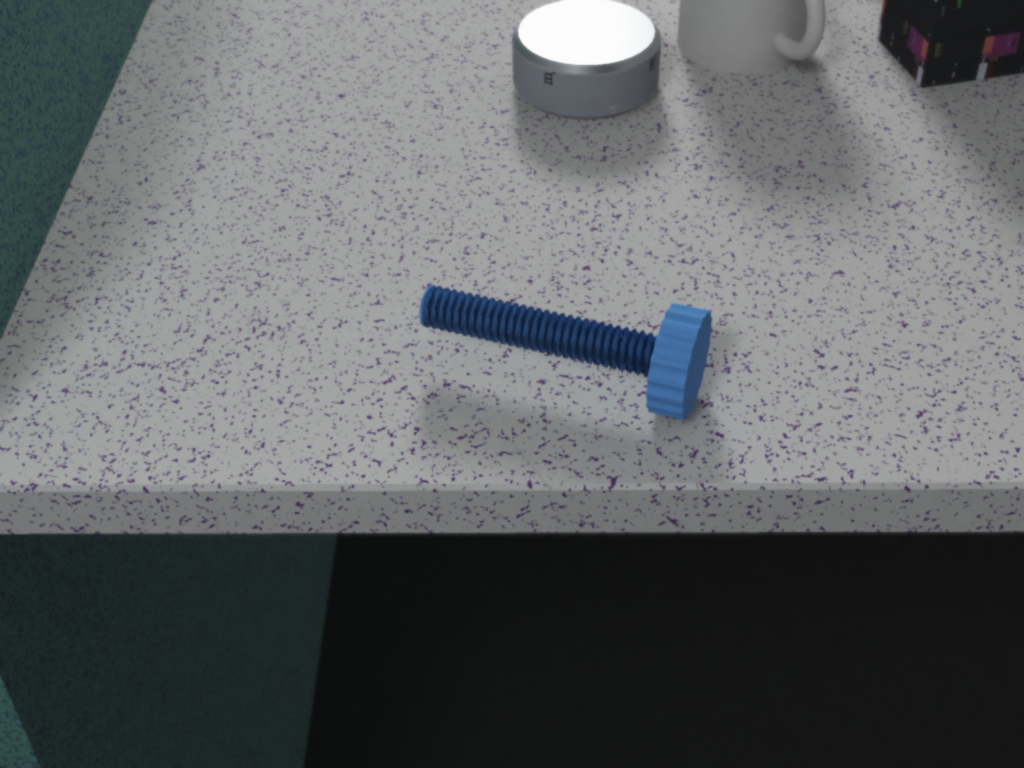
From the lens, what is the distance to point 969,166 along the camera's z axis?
74.3 centimetres

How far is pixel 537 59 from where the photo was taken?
0.77 m

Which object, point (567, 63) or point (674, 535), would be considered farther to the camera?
point (674, 535)

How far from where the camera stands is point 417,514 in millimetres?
585

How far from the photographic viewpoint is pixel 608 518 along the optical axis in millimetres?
585

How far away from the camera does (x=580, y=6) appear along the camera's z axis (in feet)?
2.67

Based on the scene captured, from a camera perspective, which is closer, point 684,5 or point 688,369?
point 688,369

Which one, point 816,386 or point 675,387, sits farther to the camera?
point 816,386

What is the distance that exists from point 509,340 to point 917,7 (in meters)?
0.35

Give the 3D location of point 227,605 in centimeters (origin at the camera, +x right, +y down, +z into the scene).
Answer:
(-22.7, 17.7, 111.1)

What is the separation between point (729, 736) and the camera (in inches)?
57.88

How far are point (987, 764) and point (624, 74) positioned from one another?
0.98 m

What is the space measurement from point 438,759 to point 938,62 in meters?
0.94

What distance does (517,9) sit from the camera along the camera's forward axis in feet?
2.91

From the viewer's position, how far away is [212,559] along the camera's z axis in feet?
3.48

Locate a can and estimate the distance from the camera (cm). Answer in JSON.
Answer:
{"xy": [586, 59], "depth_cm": 76.6}

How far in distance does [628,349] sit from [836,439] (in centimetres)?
9.6

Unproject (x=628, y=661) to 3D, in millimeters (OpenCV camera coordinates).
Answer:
(130, 309, 1545)
